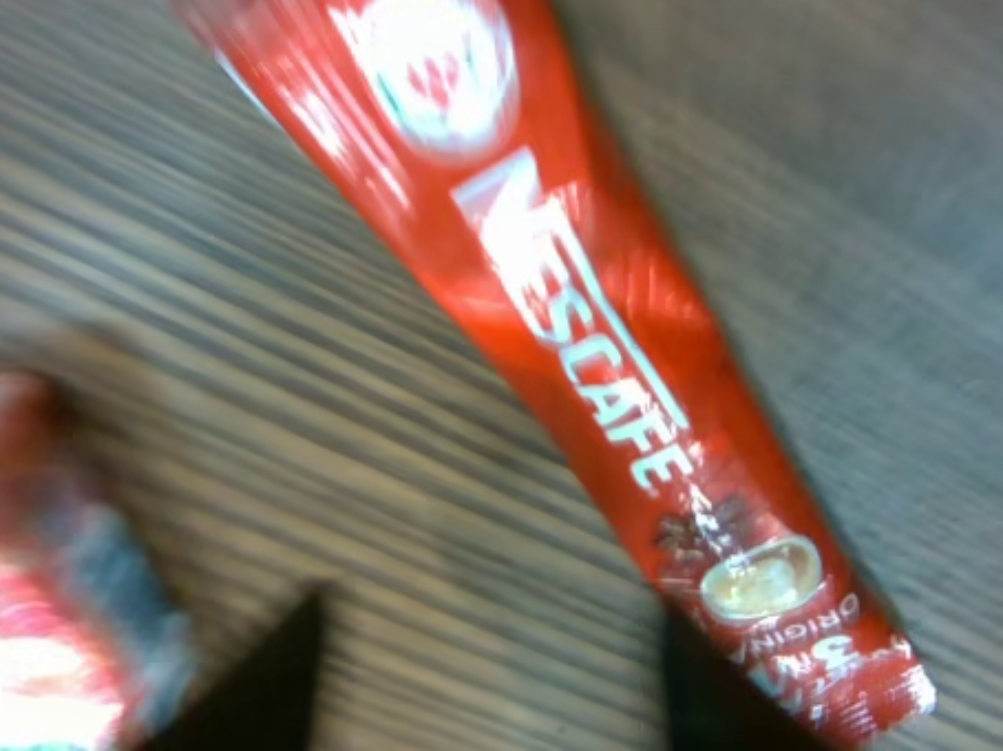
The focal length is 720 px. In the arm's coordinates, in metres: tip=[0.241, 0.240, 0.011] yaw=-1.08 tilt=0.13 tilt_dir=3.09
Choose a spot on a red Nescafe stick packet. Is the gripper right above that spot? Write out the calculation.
Red Nescafe stick packet: pixel (396, 51)
Spot straight below the gripper: (500, 487)
Offset right in the image ≈ -0.010 m
Offset up in the image ≈ 0.068 m
Image right, in the arm's axes = (cos(yaw), sin(yaw)) = (cos(-1.08), sin(-1.08)) = (0.471, -0.882)
Image up, in the arm's axes = (-sin(yaw), cos(yaw)) = (0.882, 0.471)
Move = offset right * image right + offset up * image up = -0.010 * (0.471, -0.882) + 0.068 * (0.882, 0.471) = (0.055, 0.041) m
Goal = tip + move = (0.241, 0.240) + (0.055, 0.041) = (0.296, 0.281) m
Distance to move = sqrt(0.055^2 + 0.041^2) = 0.069 m
Lined up (within 0.02 m)? 0.069 >= 0.02, so no
